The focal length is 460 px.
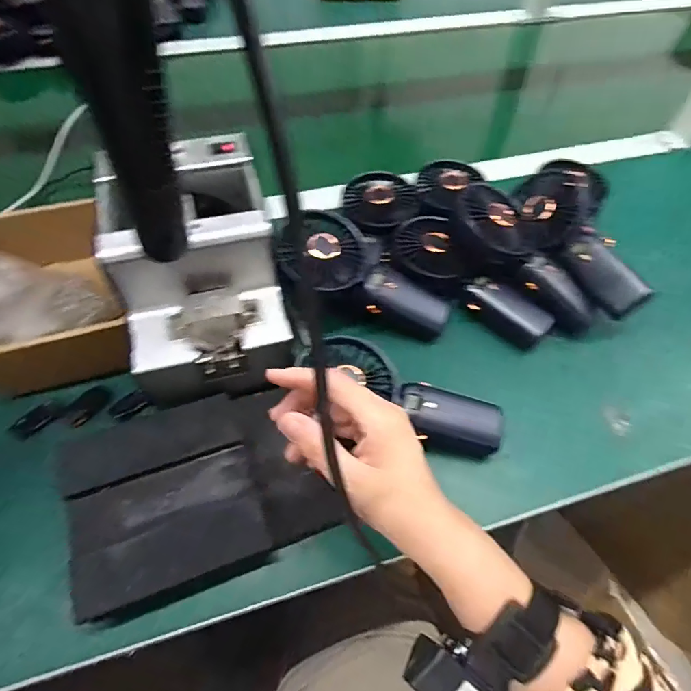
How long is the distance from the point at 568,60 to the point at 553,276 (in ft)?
3.095

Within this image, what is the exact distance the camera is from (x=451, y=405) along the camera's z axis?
15.64 inches

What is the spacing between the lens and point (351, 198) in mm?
537

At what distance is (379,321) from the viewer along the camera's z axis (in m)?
0.460

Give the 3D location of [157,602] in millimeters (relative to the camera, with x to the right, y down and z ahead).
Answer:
(-131, 179, 323)

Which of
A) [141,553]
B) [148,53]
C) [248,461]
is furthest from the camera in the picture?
[248,461]

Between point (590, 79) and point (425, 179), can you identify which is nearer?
point (425, 179)

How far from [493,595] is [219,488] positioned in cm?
21.2

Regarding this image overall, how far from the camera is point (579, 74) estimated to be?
1.145 m

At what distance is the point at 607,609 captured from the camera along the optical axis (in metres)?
0.467

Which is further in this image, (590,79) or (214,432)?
(590,79)

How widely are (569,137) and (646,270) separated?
2.853ft

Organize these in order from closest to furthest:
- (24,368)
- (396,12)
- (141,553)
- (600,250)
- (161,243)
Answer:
(161,243), (141,553), (600,250), (24,368), (396,12)

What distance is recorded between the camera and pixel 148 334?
1.225 feet

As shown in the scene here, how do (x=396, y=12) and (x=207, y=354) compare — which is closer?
(x=207, y=354)

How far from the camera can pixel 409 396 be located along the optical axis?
0.396 metres

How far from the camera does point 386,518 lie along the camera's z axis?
10.97 inches

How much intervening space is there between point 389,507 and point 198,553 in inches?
5.98

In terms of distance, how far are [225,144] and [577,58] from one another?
110.0 cm

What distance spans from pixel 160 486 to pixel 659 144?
31.45 inches

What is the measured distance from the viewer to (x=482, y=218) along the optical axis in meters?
0.456

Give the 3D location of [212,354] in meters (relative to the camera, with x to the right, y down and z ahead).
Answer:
(-0.107, 0.007, 0.373)

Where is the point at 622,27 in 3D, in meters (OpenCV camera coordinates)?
(0.666, -0.766, 1.117)
